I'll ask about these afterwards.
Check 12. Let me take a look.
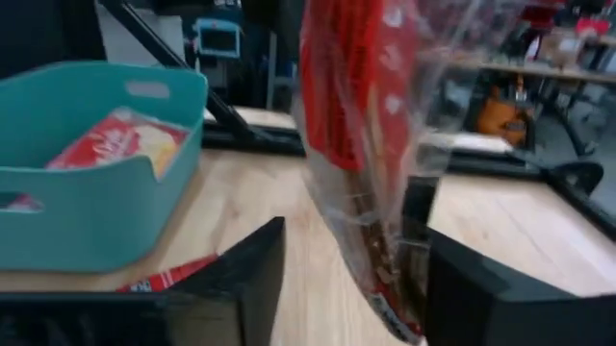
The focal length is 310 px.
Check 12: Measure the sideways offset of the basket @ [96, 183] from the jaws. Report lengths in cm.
Looks like 15.7 centimetres to the left.
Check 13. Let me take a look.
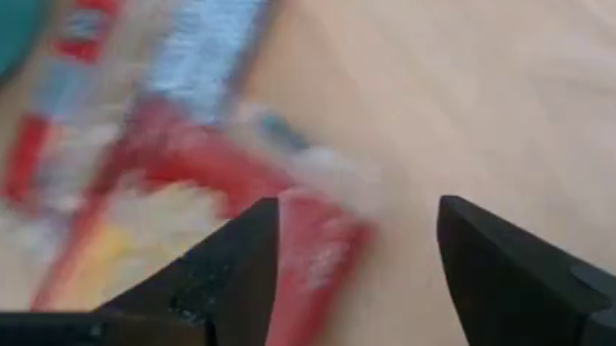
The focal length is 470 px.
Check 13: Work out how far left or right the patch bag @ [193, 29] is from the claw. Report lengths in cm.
Roughly 5.9 centimetres to the left.
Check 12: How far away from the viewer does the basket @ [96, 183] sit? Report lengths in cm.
21.2 centimetres or so.
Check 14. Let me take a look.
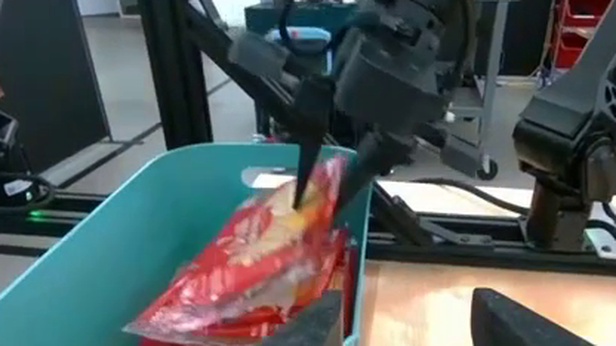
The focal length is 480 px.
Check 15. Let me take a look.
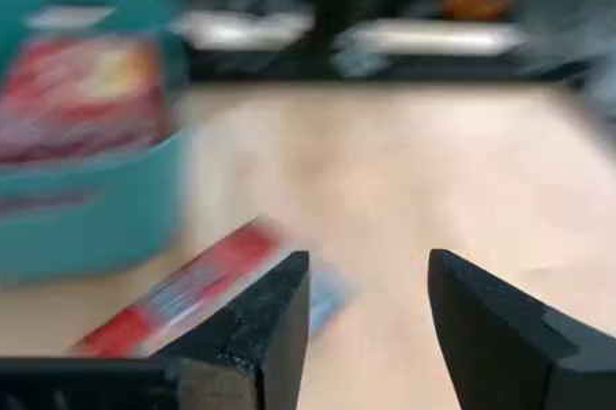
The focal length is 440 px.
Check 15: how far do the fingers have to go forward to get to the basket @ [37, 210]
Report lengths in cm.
Around 13.8 centimetres forward.
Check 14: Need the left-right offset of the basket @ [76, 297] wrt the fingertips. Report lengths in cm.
Close to 18.3 centimetres to the left.
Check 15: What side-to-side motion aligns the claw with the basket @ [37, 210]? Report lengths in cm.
Around 17.8 centimetres to the left.
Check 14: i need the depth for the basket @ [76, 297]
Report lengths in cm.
28.9 centimetres, roughly.
